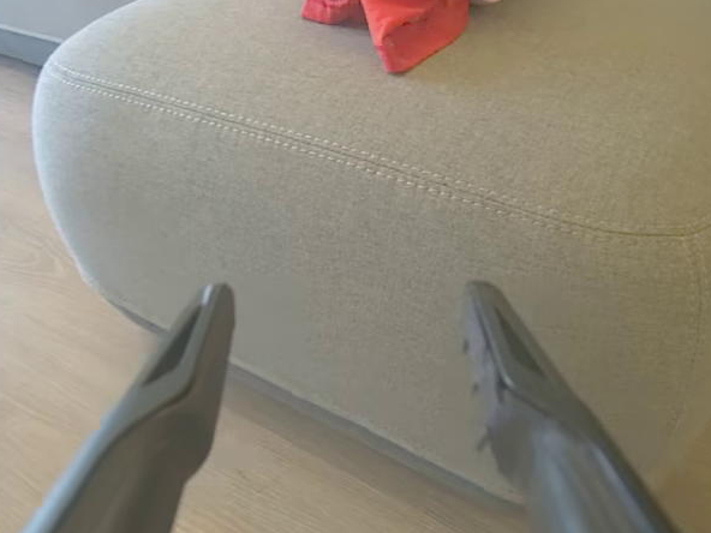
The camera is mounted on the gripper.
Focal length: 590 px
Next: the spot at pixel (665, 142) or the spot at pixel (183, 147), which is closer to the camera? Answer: spot at pixel (665, 142)
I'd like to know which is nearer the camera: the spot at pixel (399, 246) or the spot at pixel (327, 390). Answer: spot at pixel (399, 246)
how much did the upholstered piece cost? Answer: i can't tell its price from a photo.
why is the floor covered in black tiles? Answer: it isn't, the floor is a light wood-look surface.
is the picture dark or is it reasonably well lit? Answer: it's reasonably well lit, with soft, even light.
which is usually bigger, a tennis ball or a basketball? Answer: a basketball
